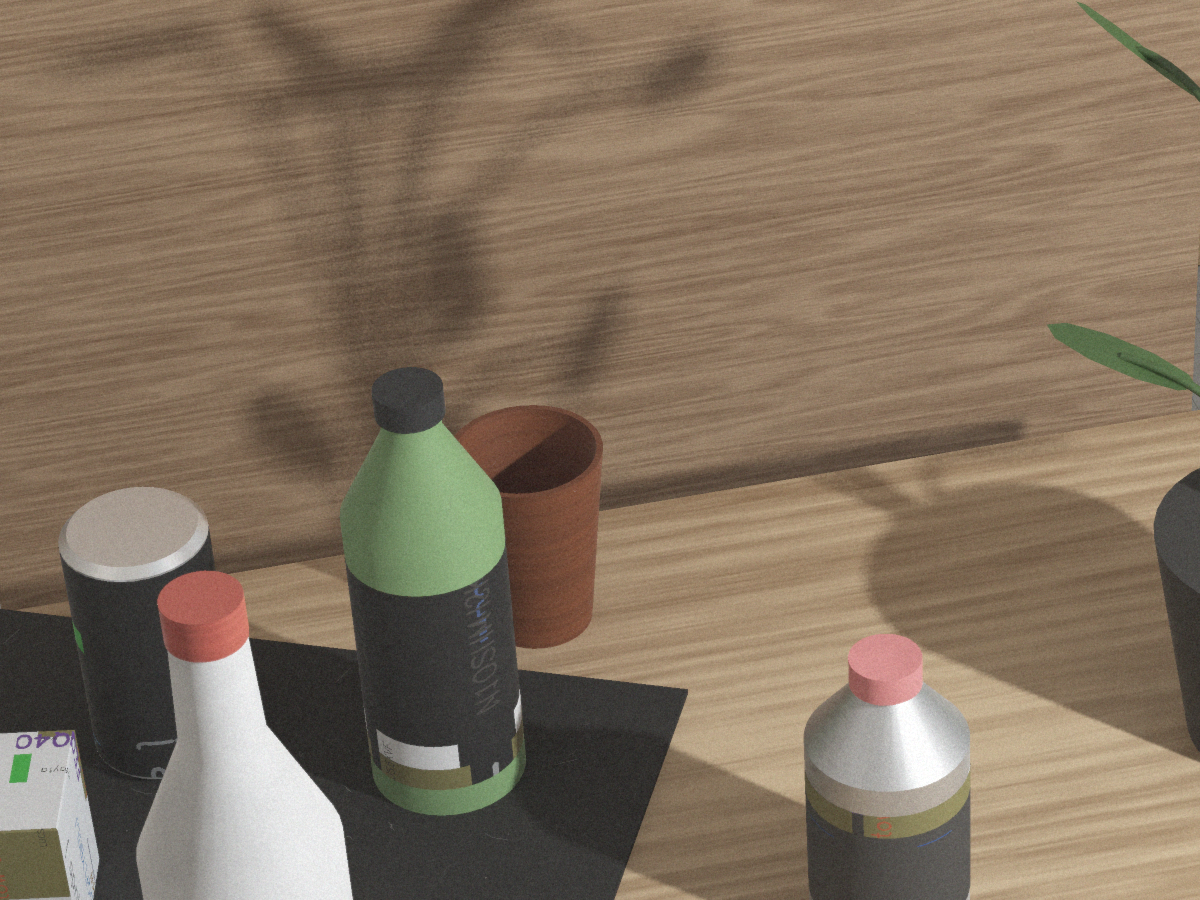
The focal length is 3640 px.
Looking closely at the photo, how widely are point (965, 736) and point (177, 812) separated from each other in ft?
1.165

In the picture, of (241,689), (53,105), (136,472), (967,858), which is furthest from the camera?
(136,472)

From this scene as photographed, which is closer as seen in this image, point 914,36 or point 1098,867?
point 1098,867

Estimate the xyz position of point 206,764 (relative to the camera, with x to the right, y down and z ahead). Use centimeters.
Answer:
(-13.9, 11.1, 128.8)

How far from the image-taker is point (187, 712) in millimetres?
1278

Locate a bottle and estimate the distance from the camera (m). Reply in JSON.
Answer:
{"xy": [431, 609], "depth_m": 1.542}

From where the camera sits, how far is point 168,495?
1.610 meters

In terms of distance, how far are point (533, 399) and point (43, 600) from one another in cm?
31.6

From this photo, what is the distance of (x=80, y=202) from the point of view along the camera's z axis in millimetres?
2015

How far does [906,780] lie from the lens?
4.814 ft

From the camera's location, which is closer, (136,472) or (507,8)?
(507,8)

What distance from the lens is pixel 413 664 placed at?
1.561 meters

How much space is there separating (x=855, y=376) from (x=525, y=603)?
0.550 m

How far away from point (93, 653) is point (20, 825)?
117 millimetres

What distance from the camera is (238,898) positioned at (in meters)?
1.299

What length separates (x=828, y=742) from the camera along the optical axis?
58.28 inches

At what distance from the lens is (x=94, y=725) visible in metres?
1.640

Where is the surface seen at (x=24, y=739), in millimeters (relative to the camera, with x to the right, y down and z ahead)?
(-246, 124, 1552)
